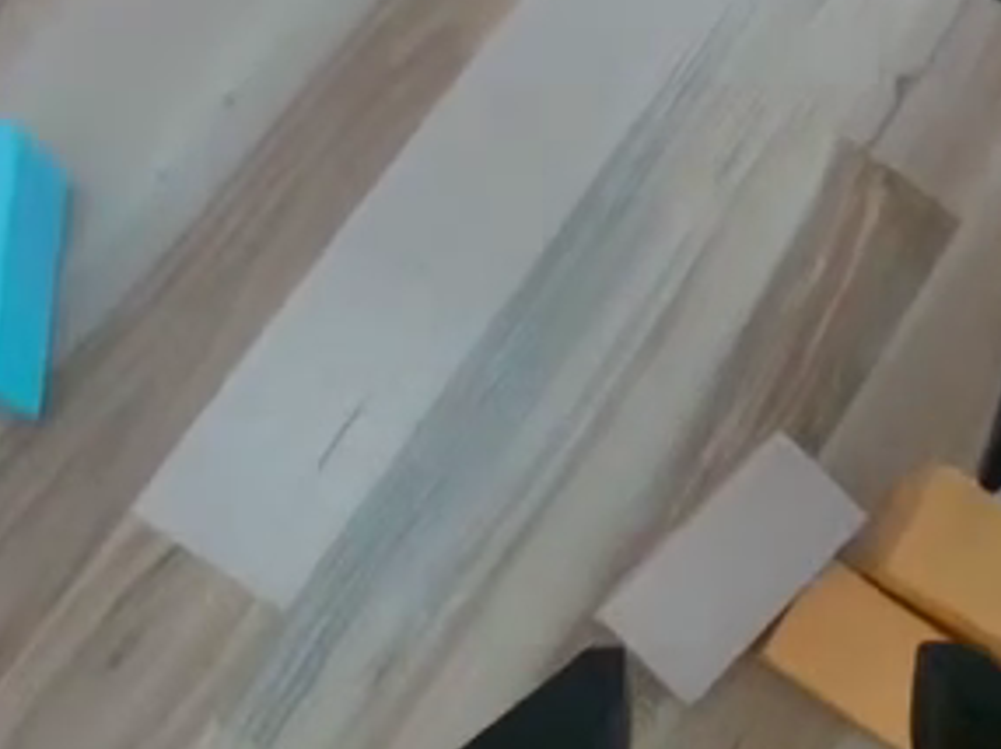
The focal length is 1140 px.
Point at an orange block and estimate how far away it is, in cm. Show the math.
Position in the image: (845, 642)
Edge pixels: (830, 706), (898, 604)
Span in the image = sqrt((898 - 830)^2 + (706 - 604)^2) = 123 px
Physical span ≈ 3.0 cm
Distance = focal length * physical span / span in the image = 1140 * 3.0 / 123 = 27.8 cm
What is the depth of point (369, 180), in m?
0.287
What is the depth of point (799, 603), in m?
0.277
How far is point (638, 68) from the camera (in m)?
0.302
